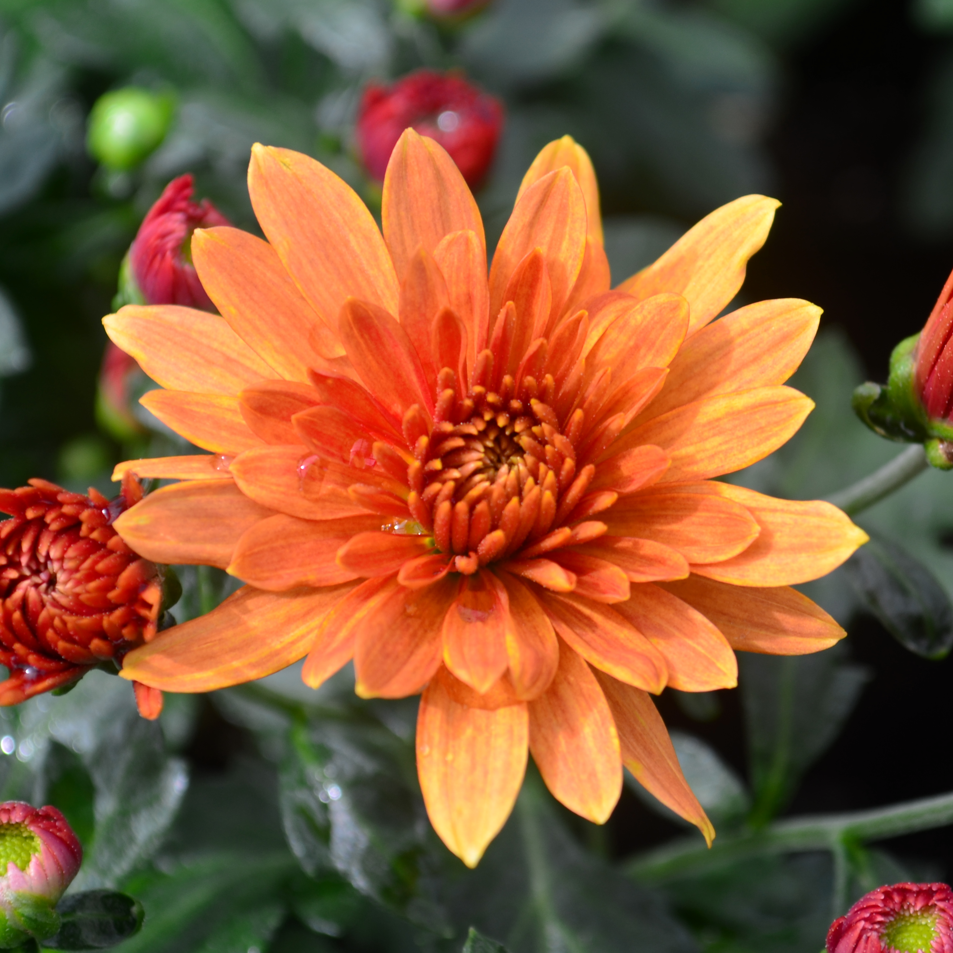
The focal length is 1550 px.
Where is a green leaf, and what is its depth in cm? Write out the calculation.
Pixel: (361, 812)
Edge pixels: (310, 720), (436, 932)
Apparent span = √((436 - 310)² + (932 - 720)²) = 247 px
Real span ≈ 2.4 cm
Distance from the camera = focal length · real span / apparent span = 1550 · 2.4 / 247 = 15.1 cm
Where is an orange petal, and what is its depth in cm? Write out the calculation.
Pixel: (232, 641)
Edge pixels: (124, 678), (354, 584)
Apparent span = √((354 - 124)² + (678 - 584)²) = 248 px
Real span ≈ 1.9 cm
Distance from the camera = focal length · real span / apparent span = 1550 · 1.9 / 248 = 11.9 cm
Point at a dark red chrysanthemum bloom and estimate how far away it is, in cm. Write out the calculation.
Pixel: (430, 119)
Edge pixels: (359, 115), (500, 127)
Apparent span = √((500 - 359)² + (127 - 115)²) = 142 px
Real span ≈ 1.5 cm
Distance from the camera = focal length · real span / apparent span = 1550 · 1.5 / 142 = 16.4 cm
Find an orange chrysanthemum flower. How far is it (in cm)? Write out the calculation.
Pixel: (483, 473)
Edge pixels: (129, 308), (826, 645)
Apparent span = √((826 - 129)² + (645 - 308)²) = 774 px
Real span ≈ 6.2 cm
Distance from the camera = focal length · real span / apparent span = 1550 · 6.2 / 774 = 12.4 cm
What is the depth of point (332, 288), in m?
0.127
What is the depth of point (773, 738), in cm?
16.7
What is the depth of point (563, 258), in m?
0.129
